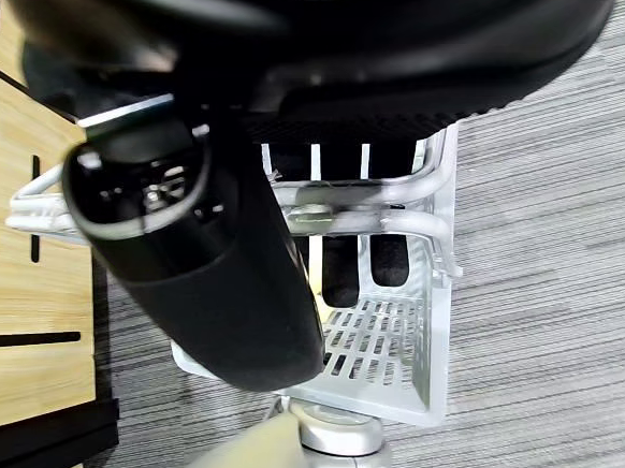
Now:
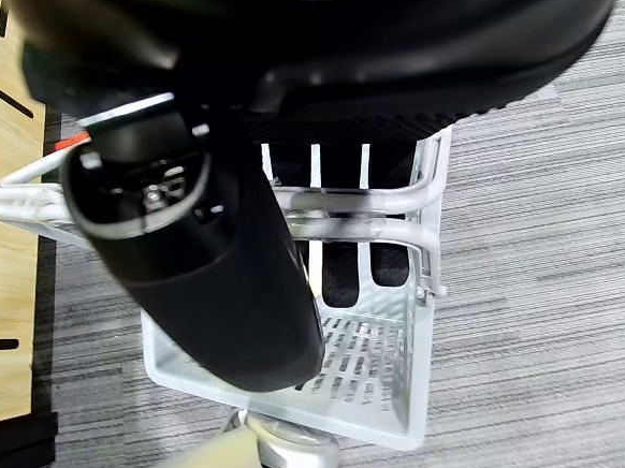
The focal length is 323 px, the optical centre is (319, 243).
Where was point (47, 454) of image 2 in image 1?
[112, 438]
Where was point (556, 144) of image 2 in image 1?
[602, 104]
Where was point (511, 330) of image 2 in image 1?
[561, 301]
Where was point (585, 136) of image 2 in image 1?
out of view
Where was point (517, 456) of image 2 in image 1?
[571, 428]
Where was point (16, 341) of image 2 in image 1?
[78, 334]
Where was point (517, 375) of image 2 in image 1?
[568, 346]
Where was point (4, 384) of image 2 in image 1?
[71, 374]
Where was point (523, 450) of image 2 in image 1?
[578, 421]
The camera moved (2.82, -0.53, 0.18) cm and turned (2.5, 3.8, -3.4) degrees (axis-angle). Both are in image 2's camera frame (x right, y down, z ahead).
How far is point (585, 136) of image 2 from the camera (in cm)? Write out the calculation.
In image 1: out of view, so can't triangulate
Estimated depth ≈ 64.6 cm
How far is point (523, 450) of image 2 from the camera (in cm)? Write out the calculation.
In image 1: (578, 421)
Lens distortion: small
Corrected for the turn = (578, 421) rotated by (-2.5, -3.8, 3.4) degrees = (540, 445)
Parallax in x = 540 − 523 = 17 px
Pixels from centre = 540 − 319 = 221 px
Depth = (focal length × move right − pixels from centre × move ahead) / parallax = (323 × 2.82 − 221 × 0.18) / 17 = (910.86 − 39.78) / 17 = 871.08 / 17 = 51.2 cm
